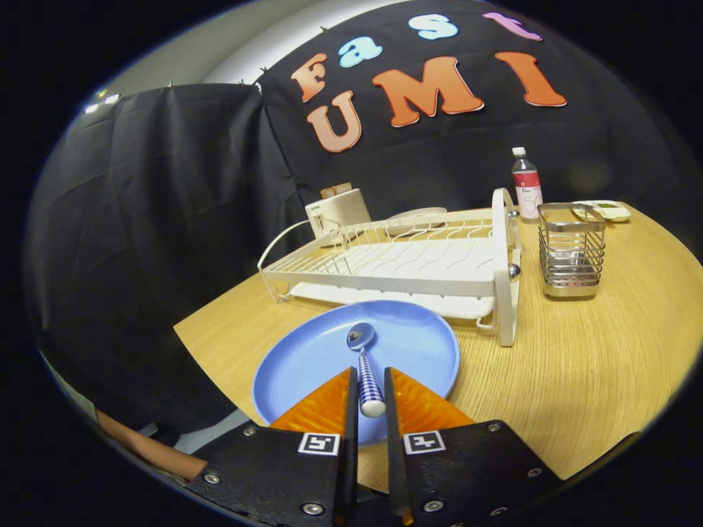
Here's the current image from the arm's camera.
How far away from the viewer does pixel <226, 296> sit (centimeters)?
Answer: The depth of pixel <226, 296> is 63.0 cm.
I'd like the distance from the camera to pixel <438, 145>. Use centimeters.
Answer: Measured from the camera, pixel <438, 145> is 69.0 cm away.
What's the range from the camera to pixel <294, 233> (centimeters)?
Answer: In this image, the depth of pixel <294, 233> is roughly 114.6 cm.
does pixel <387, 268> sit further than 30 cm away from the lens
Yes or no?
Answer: yes
